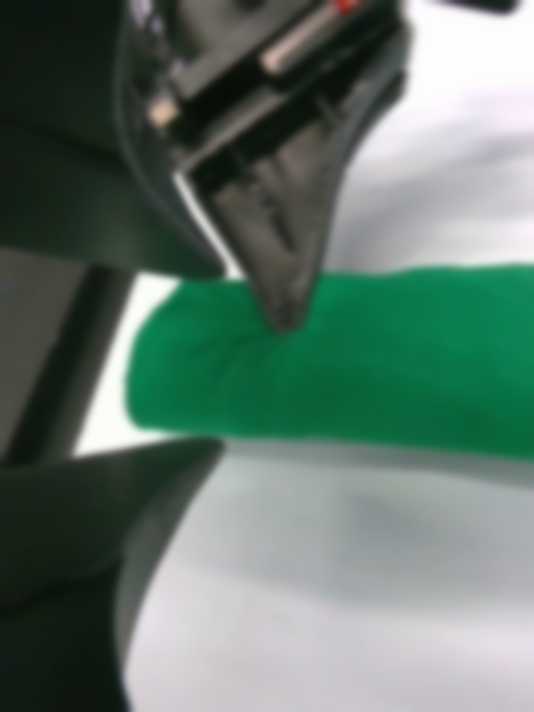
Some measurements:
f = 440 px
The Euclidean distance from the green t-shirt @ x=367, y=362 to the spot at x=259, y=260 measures 6 cm.
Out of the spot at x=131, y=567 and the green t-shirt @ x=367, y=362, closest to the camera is the spot at x=131, y=567.
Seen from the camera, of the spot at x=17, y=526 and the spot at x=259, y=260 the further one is the spot at x=259, y=260.
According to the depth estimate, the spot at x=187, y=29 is 18 cm from the camera.
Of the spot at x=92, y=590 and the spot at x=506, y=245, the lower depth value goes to the spot at x=92, y=590.
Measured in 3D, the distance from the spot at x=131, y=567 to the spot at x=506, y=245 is 23 cm.
